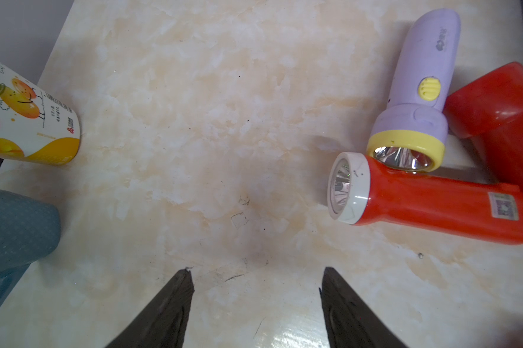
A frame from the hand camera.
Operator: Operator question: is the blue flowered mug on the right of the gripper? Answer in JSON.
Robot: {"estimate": false}
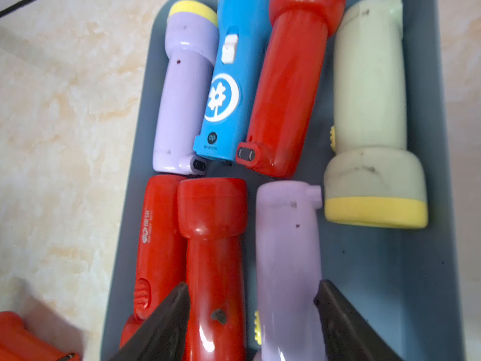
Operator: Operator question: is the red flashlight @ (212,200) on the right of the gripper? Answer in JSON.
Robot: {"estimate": false}
